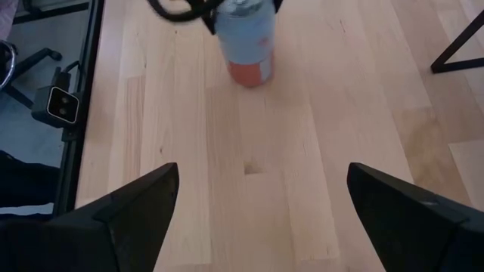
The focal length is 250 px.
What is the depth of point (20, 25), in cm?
177.8
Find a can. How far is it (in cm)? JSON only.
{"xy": [246, 16], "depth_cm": 23.4}
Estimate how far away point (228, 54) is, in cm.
28.8
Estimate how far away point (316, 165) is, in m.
0.293
